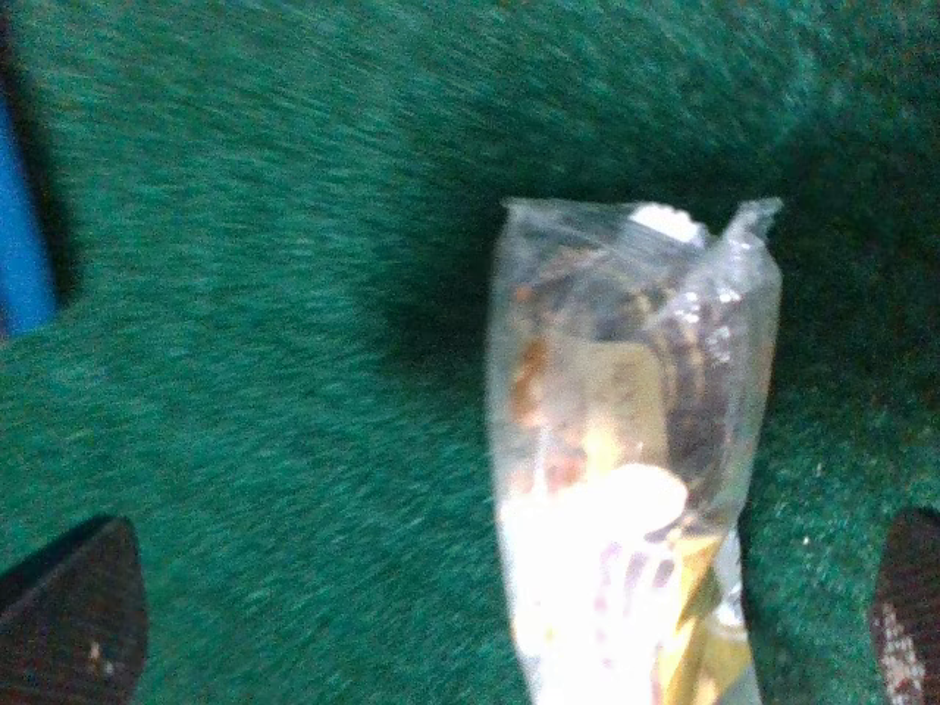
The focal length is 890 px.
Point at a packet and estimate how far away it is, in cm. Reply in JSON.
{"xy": [635, 319], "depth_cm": 12.7}
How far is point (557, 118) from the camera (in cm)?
15.0
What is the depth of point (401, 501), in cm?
18.0
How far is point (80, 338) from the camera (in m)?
0.183
